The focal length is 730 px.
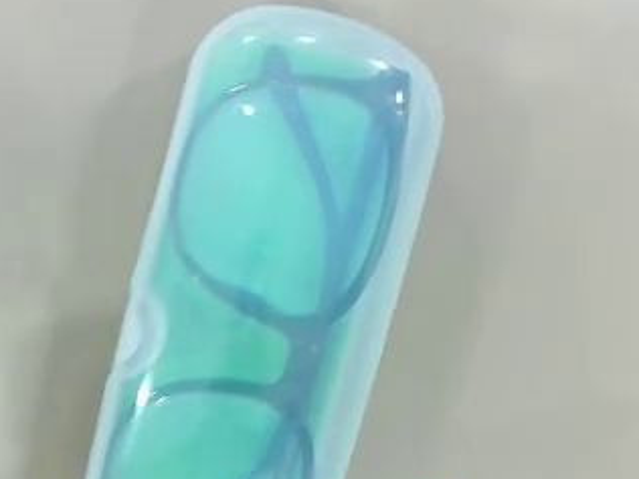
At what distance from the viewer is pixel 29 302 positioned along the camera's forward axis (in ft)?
0.563

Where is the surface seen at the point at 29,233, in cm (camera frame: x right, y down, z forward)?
(-7.1, -0.2, 17.1)

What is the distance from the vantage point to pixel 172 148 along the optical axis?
176mm

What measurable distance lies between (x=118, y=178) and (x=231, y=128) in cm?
3.1

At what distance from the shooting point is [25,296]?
0.562ft

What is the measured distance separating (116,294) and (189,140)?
42mm

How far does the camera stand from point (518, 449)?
0.215m

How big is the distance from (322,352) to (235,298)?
2.6 cm

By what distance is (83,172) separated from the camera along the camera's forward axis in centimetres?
17.4

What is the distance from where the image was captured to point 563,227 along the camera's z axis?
0.214 metres

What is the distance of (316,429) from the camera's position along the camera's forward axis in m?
0.183

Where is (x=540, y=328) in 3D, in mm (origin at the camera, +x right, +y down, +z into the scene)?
(67, 25, 214)

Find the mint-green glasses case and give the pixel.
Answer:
[259, 332]

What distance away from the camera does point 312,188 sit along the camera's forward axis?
177 millimetres

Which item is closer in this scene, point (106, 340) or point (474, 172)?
point (106, 340)

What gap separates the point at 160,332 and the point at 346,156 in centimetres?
6.2

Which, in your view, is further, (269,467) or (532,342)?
(532,342)
